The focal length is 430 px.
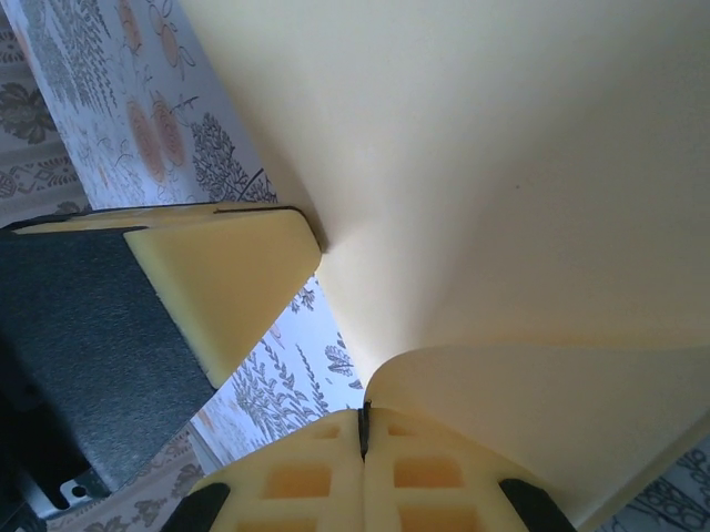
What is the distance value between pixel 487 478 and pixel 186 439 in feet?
2.323

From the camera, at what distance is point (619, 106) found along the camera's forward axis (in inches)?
1.86

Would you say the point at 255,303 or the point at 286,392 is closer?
the point at 255,303

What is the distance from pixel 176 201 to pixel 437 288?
0.159 m

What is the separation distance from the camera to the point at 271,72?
0.098 m

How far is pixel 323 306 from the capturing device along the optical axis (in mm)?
124

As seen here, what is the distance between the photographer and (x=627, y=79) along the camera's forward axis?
0.046 m

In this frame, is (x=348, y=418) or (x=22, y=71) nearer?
(x=348, y=418)

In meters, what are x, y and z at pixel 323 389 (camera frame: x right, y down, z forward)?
(-0.012, 0.043, 0.149)

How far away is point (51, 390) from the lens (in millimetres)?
84

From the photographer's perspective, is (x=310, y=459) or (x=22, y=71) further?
(x=22, y=71)

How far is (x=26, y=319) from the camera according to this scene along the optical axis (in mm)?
80

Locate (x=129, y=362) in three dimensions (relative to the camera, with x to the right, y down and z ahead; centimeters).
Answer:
(-4.4, 1.9, 8.3)

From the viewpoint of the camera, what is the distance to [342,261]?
10.6 centimetres

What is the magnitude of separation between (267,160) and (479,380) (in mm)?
77

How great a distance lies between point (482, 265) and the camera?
7.2cm

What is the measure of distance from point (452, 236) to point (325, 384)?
0.088 meters

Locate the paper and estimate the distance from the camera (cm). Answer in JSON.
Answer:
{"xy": [499, 155], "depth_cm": 6.1}
